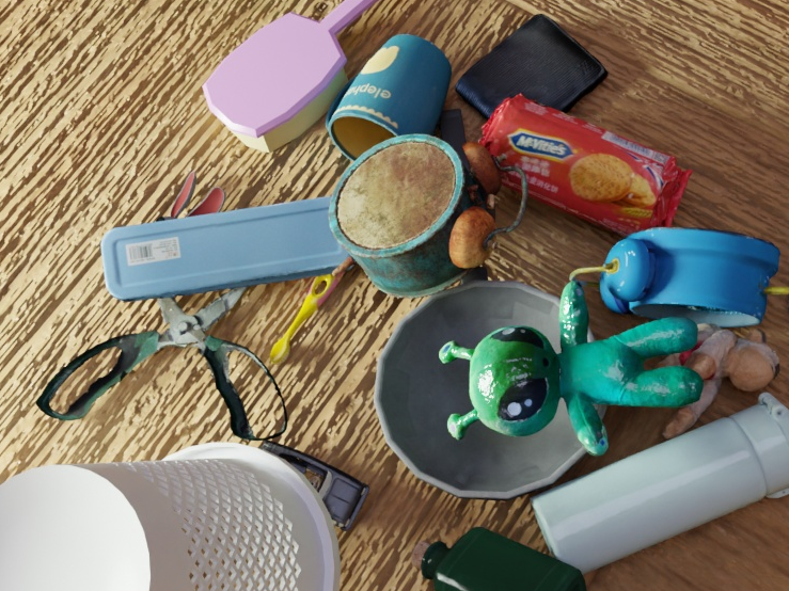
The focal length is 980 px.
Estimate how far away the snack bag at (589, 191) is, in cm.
80.7
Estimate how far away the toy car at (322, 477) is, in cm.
75.3
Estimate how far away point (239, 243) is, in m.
0.80
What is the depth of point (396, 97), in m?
0.81
